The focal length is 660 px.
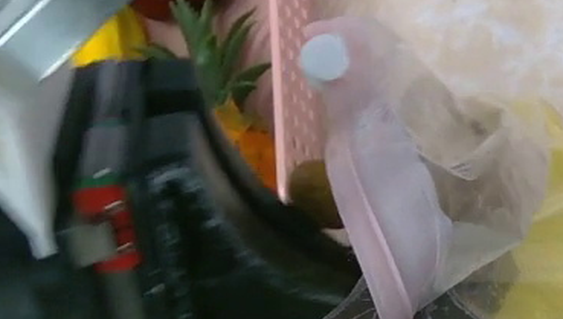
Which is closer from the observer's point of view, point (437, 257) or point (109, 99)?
point (437, 257)

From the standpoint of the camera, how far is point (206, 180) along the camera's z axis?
149 mm

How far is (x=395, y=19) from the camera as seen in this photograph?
1.504 feet

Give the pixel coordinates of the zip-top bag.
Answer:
[493, 156]

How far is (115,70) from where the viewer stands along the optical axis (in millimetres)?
174

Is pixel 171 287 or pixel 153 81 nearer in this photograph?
pixel 171 287

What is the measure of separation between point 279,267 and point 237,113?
0.838ft

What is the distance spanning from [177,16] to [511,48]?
226mm

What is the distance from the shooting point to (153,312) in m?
0.15

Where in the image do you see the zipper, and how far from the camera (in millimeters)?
[374, 199], 120 millimeters

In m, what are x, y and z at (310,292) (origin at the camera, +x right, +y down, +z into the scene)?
(0.008, 0.034, 0.168)

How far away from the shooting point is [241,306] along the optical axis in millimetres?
165

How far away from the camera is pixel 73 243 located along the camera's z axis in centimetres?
13.5

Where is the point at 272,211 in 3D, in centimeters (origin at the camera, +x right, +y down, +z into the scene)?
(-0.2, 1.4, 18.8)

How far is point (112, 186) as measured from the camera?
0.449ft

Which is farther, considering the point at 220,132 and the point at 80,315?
the point at 220,132

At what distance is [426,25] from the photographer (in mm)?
447

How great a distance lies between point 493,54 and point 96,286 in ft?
1.12

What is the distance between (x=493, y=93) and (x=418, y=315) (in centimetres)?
33.9
